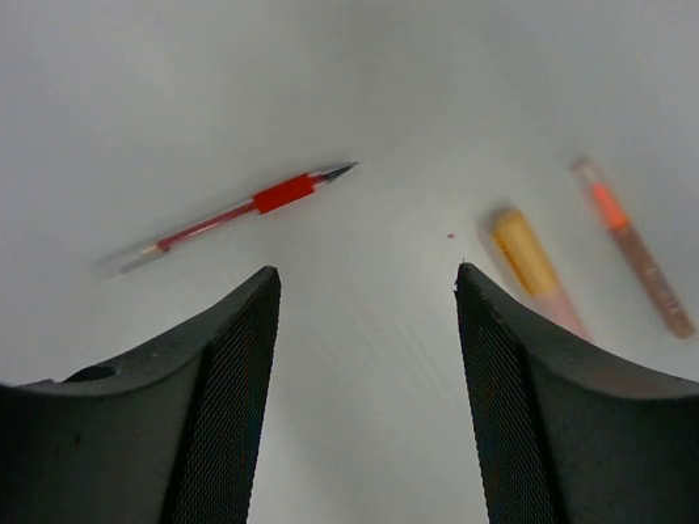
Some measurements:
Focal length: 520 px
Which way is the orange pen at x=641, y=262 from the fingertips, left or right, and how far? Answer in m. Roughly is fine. right: 0.15 m
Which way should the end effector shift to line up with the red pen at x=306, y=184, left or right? left
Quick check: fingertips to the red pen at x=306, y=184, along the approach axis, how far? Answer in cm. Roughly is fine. 9 cm
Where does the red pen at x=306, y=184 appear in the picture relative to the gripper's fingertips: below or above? above
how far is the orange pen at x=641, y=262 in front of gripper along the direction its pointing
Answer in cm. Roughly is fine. 8 cm
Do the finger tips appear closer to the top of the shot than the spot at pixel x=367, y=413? yes
